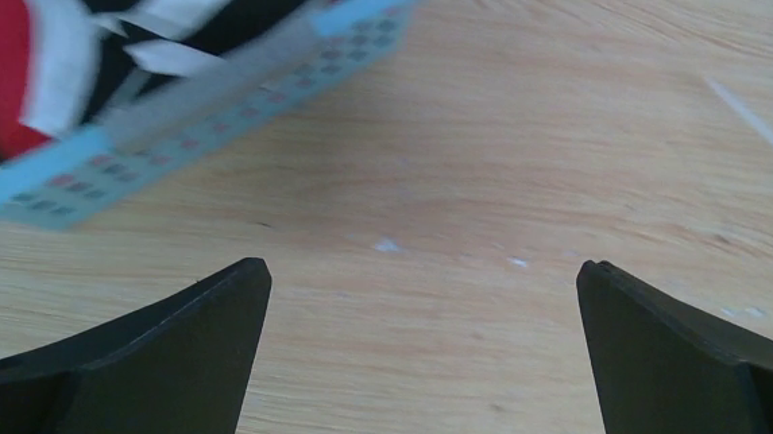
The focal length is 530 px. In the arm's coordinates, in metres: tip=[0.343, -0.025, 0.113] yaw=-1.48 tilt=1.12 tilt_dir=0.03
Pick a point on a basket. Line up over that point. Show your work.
Basket: pixel (18, 193)
Spot straight below the gripper: (379, 305)
Error right in the picture ≈ -0.123 m
Error up in the picture ≈ 0.030 m
Picture right, in the arm's axes = (cos(yaw), sin(yaw)) = (cos(-1.48), sin(-1.48)) = (0.091, -0.996)
Picture up, in the arm's axes = (-sin(yaw), cos(yaw)) = (0.996, 0.091)
Move = error right × picture right + error up × picture up = -0.123 × (0.091, -0.996) + 0.030 × (0.996, 0.091) = (0.019, 0.125) m
Target = tip + move = (0.343, -0.025) + (0.019, 0.125) = (0.362, 0.100) m
Distance to move = √(0.019² + 0.125²) = 0.126 m
Lined up to begin with (within 0.02 m)? 0.126 ≥ 0.02, so no
